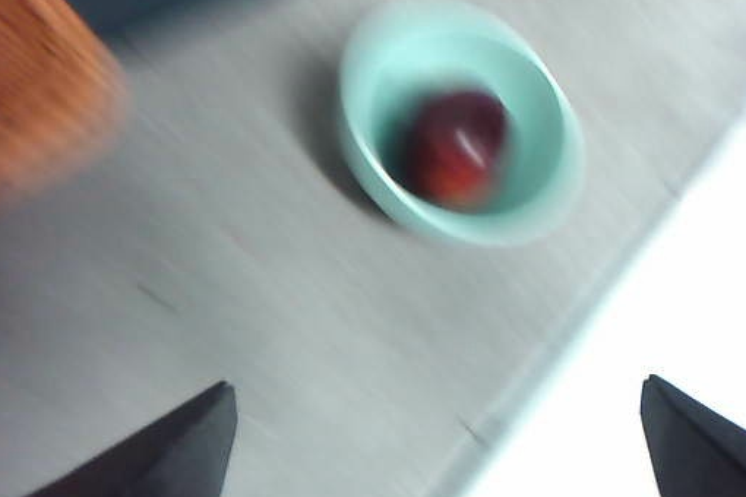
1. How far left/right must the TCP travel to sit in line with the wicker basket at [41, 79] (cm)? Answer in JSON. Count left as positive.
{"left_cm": 14.7}
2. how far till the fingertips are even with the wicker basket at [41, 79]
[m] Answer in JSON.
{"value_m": 0.144}
